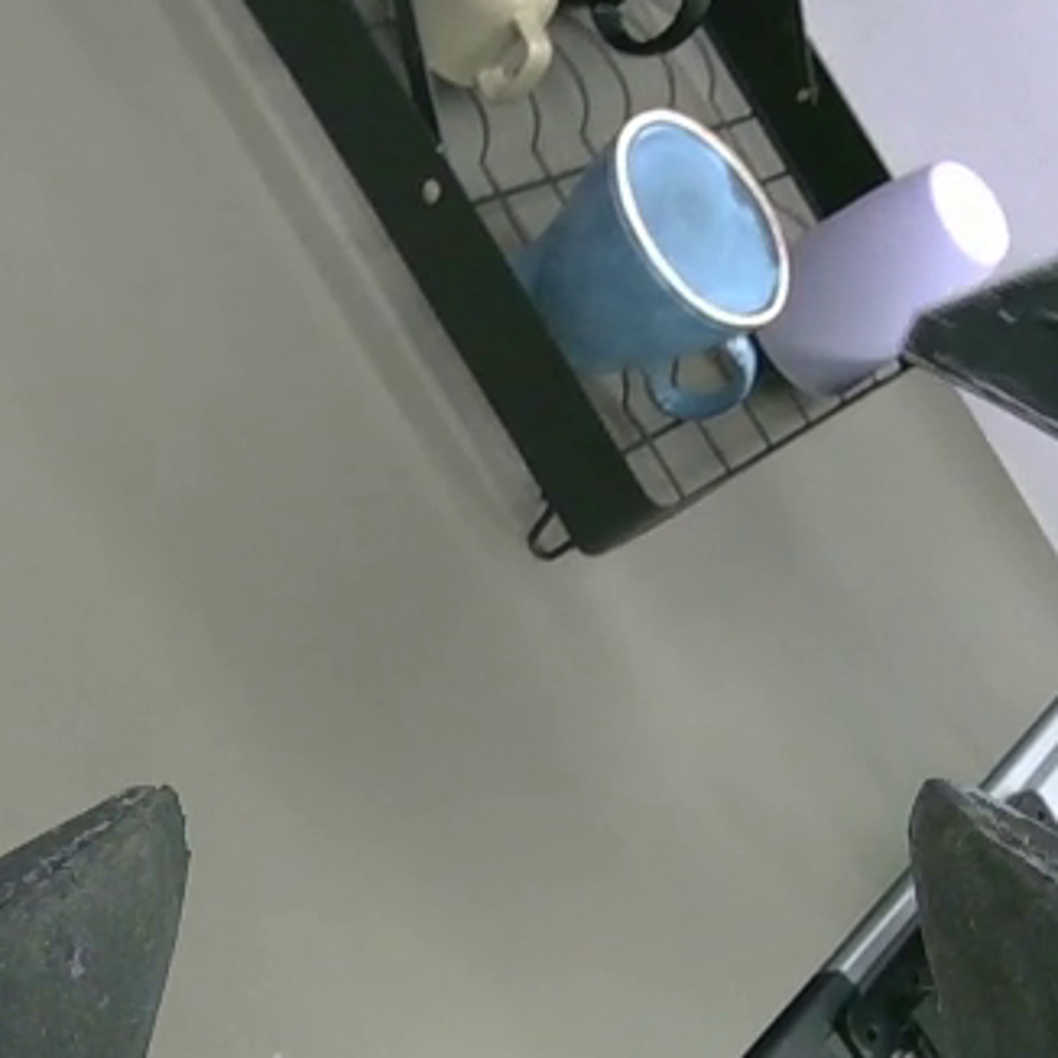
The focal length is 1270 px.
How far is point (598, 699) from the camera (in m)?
0.54
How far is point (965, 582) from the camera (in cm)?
70.6
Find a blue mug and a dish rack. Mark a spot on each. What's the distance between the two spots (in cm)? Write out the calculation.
Blue mug: pixel (660, 267), depth ≈ 47.6 cm
Dish rack: pixel (449, 193), depth ≈ 49.1 cm
Offset in the image plane ≈ 8.7 cm
Depth offset = 49.1 - 47.6 = 1.5 cm
Straight-line distance = sqrt(offset in the image plane^2 + depth offset^2) = sqrt(8.7^2 + 1.5^2) = 8.8 cm
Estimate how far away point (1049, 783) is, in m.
0.69
